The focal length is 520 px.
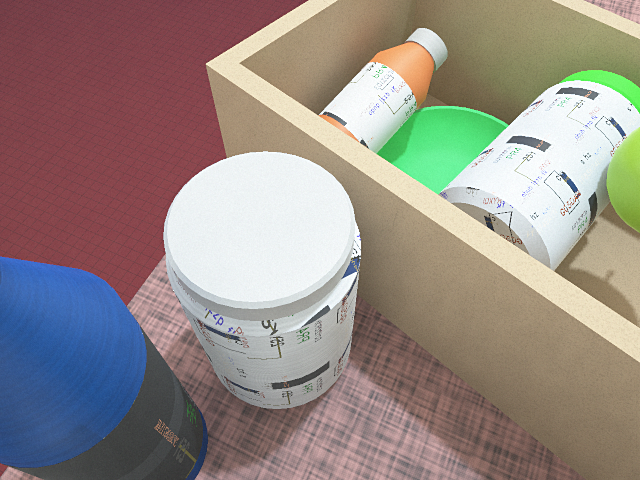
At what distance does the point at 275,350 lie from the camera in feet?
0.747

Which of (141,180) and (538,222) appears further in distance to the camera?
(141,180)

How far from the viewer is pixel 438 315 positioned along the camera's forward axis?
28.7cm

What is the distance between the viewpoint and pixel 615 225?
374 millimetres

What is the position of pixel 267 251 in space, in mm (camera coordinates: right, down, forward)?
(-21, 5, 212)

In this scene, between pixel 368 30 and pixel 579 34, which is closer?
pixel 579 34

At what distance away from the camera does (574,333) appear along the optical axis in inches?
8.44

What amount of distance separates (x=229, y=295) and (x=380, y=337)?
0.155m

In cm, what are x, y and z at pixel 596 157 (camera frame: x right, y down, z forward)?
(14.7, -4.4, 27.9)

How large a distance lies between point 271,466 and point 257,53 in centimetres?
23.4

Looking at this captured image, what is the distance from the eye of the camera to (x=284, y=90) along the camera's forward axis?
34.2 centimetres

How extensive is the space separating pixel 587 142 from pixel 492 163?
0.172 ft

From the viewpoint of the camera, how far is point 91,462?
187mm

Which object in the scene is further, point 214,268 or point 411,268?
point 411,268

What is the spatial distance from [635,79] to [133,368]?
326 millimetres

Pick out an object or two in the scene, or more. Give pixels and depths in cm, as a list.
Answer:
- jar (267,274): 20.6 cm

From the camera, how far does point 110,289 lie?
0.611ft

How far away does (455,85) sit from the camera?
42.4cm
